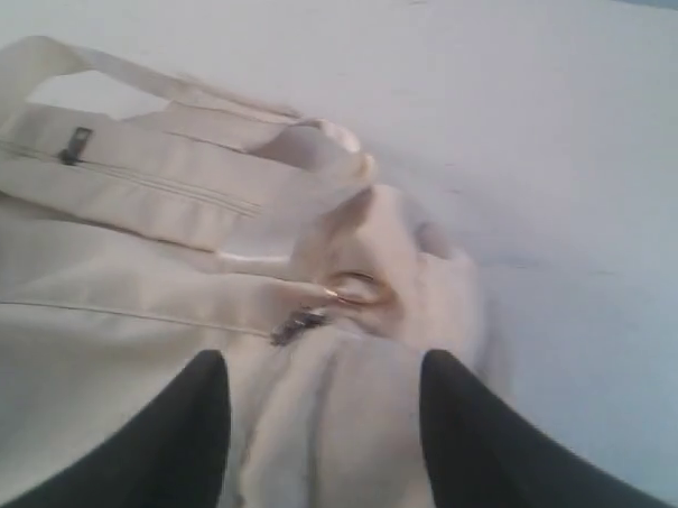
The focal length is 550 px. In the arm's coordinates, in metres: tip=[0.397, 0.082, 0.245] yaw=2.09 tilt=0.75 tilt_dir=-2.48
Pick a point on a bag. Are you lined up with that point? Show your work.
Bag: at (115, 213)
Going straight down, the gripper lands at: (361, 448)
Gap right in the image ≈ -0.145 m
Gap up in the image ≈ 0.130 m
Image right, in the arm's axes = (cos(yaw), sin(yaw)) = (cos(2.09), sin(2.09)) = (-0.496, 0.868)
Image up, in the arm's axes = (-sin(yaw), cos(yaw)) = (-0.868, -0.496)
Move = gap right × image right + gap up × image up = -0.145 × (-0.496, 0.868) + 0.130 × (-0.868, -0.496) = (-0.041, -0.190) m
Goal = tip + move = (0.397, 0.082) + (-0.041, -0.190) = (0.356, -0.108) m
Distance to move = √((-0.041)² + (-0.190)²) = 0.194 m
Lined up (within 0.02 m)? 0.194 ≥ 0.02, so no
